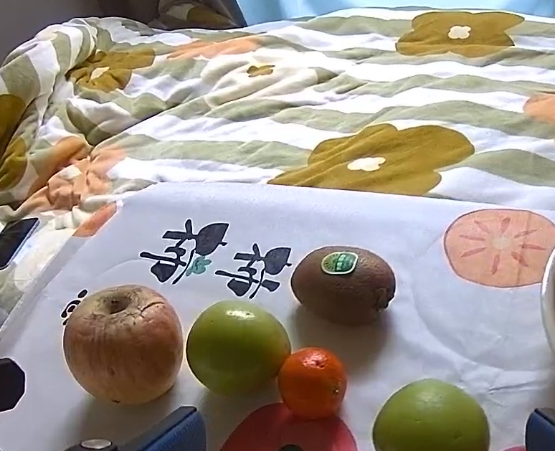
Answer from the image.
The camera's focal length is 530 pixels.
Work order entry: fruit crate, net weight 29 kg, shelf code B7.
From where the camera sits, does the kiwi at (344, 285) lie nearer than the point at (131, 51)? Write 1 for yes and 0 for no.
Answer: 1
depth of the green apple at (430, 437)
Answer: The depth is 20.2 centimeters.
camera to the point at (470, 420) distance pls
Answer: Approximately 20.3 centimeters.
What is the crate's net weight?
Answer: 29 kg
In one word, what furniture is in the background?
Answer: Bed
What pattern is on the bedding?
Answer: Stripes and large flowers
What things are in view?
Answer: There is a brownish-red apple, two round green fruits, a small orange fruit, a brown kiwi with a sticker, a printed white sheet and patterned bedding.
